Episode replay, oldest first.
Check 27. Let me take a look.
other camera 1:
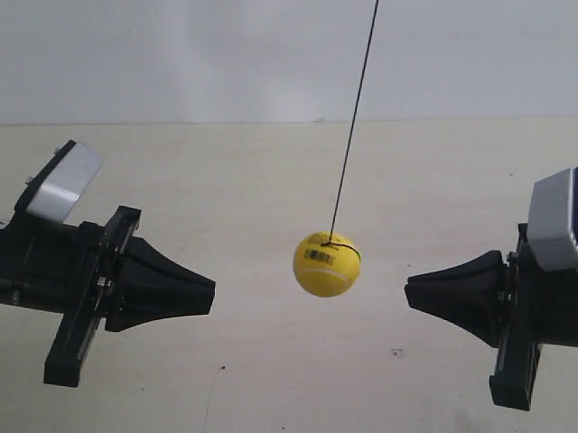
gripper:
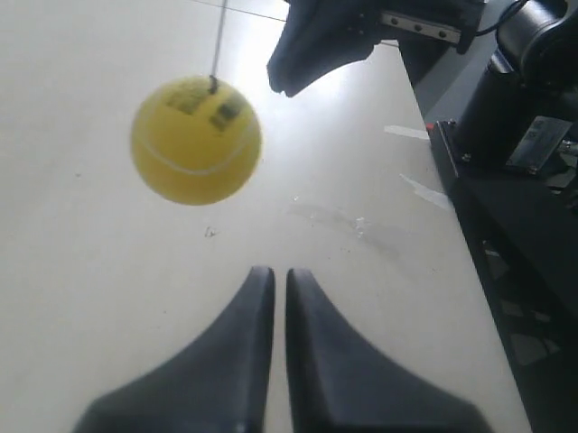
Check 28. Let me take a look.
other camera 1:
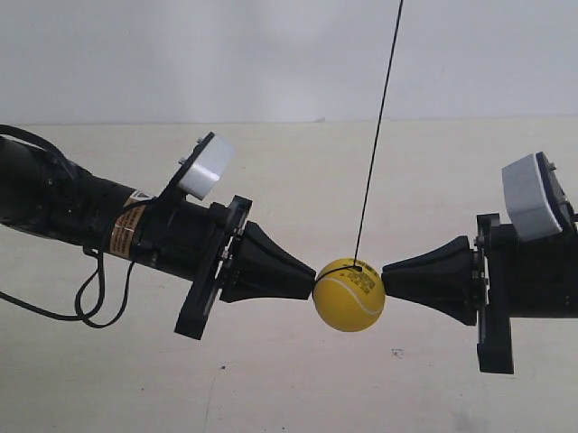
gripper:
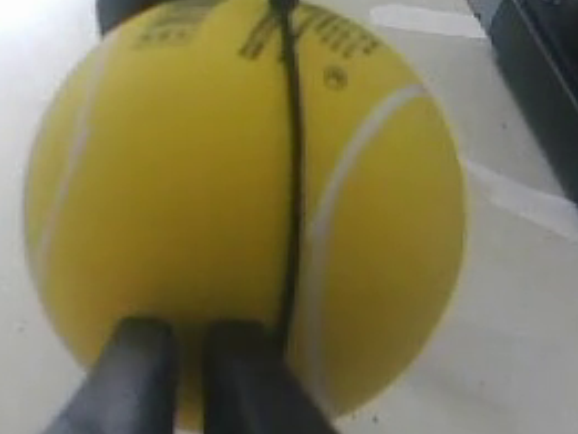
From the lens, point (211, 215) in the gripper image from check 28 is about 0.130m away.
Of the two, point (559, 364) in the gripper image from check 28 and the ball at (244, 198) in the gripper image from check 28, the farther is point (559, 364) in the gripper image from check 28.
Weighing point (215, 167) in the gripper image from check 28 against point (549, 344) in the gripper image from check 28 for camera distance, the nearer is point (215, 167) in the gripper image from check 28.
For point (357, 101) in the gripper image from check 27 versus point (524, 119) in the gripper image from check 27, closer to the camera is point (524, 119) in the gripper image from check 27.
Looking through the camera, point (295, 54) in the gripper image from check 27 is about 0.280m away.
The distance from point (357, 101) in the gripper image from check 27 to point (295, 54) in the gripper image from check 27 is 0.308m.
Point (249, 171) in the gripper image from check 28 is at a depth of 0.130m.
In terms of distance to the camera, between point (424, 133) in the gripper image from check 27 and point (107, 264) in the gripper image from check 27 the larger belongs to point (424, 133) in the gripper image from check 27.
